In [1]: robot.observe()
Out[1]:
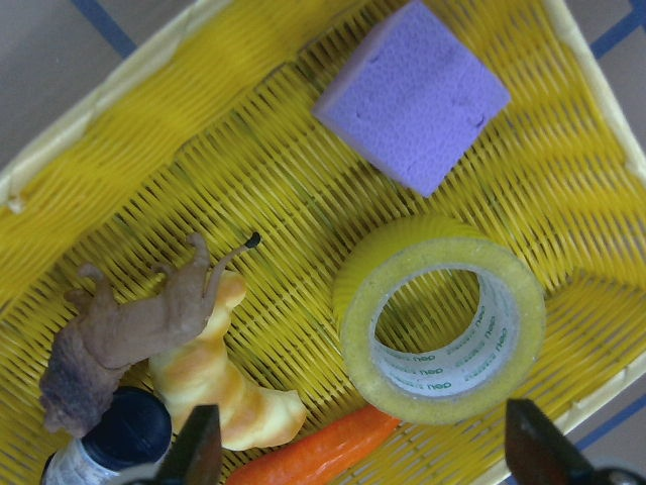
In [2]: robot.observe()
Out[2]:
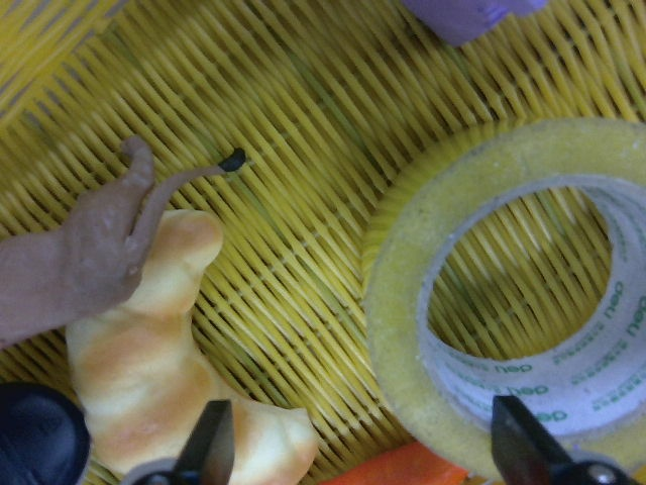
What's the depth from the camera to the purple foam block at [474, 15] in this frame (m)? That's 0.129 meters.
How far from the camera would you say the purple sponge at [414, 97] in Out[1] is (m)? Its depth is about 0.191 meters.
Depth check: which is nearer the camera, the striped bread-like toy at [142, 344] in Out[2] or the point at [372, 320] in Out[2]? the point at [372, 320] in Out[2]
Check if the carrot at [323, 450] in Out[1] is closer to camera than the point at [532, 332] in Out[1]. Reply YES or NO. NO
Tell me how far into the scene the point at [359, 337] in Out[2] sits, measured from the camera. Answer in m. Somewhere near 0.186 meters.
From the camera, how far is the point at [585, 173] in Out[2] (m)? Roughly 0.117 meters.
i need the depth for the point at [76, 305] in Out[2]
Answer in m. Somewhere near 0.133 meters.
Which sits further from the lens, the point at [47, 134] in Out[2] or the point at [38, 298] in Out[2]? The point at [47, 134] in Out[2].
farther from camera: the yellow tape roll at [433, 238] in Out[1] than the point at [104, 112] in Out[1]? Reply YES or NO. YES
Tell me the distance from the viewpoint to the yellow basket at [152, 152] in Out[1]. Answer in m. Approximately 0.233 meters.
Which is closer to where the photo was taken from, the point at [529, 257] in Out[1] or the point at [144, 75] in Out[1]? It's the point at [144, 75] in Out[1].
